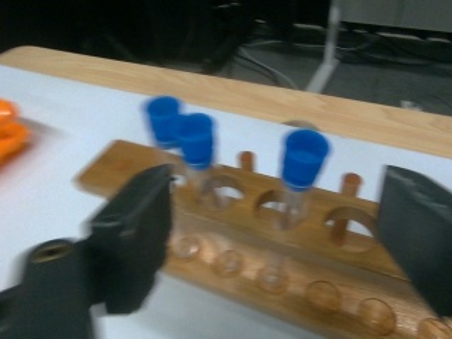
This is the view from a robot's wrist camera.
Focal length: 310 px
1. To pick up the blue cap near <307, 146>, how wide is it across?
roughly 1.3 centimeters
